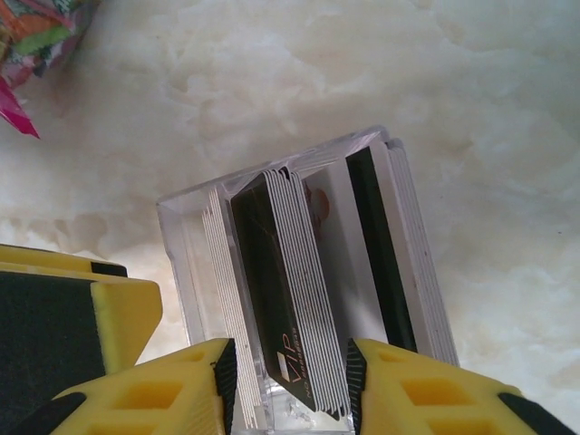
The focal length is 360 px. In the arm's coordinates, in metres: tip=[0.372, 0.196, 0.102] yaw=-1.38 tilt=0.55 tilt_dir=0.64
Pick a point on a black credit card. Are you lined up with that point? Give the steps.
Black credit card: pixel (265, 269)
Where the gripper would land: (313, 329)
Gap right in the image: about -0.020 m
Gap up in the image: about 0.019 m
Image right, in the arm's axes = (cos(yaw), sin(yaw)) = (cos(-1.38), sin(-1.38)) = (0.190, -0.982)
Image up, in the arm's axes = (-sin(yaw), cos(yaw)) = (0.982, 0.190)
Move = gap right * image right + gap up * image up = -0.020 * (0.190, -0.982) + 0.019 * (0.982, 0.190) = (0.015, 0.023) m
Target = tip + move = (0.372, 0.196) + (0.015, 0.023) = (0.387, 0.219) m
Length of the move = sqrt(0.015^2 + 0.023^2) = 0.027 m
Lined up (within 0.02 m)? 0.027 >= 0.02, so no
